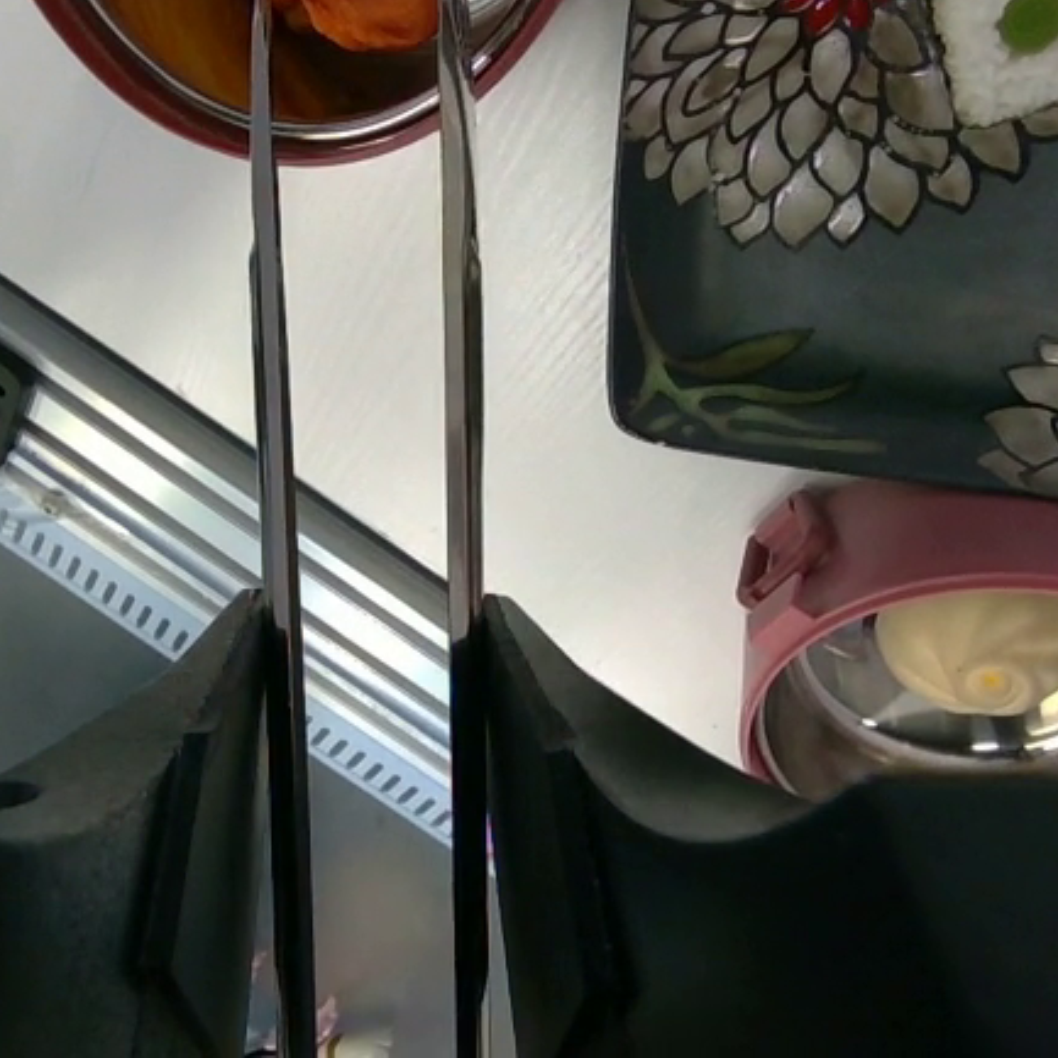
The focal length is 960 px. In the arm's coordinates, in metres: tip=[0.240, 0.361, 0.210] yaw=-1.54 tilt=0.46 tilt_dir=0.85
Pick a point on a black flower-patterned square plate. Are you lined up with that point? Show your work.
Black flower-patterned square plate: at (871, 287)
Going straight down, the gripper lands at: (594, 232)
Error right in the picture ≈ 0.083 m
Error up in the picture ≈ -0.006 m
Picture right, in the arm's axes = (cos(yaw), sin(yaw)) = (cos(-1.54), sin(-1.54)) = (0.031, -1.000)
Picture up, in the arm's axes = (-sin(yaw), cos(yaw)) = (1.000, 0.031)
Move = error right · picture right + error up · picture up = 0.083 · (0.031, -1.000) + (-0.006) · (1.000, 0.031) = (-0.003, -0.083) m
Goal = tip + move = (0.240, 0.361) + (-0.003, -0.083) = (0.237, 0.278) m
Length of the move = √((-0.003)² + (-0.083)²) = 0.083 m
Lined up (within 0.02 m)? 0.083 ≥ 0.02, so no
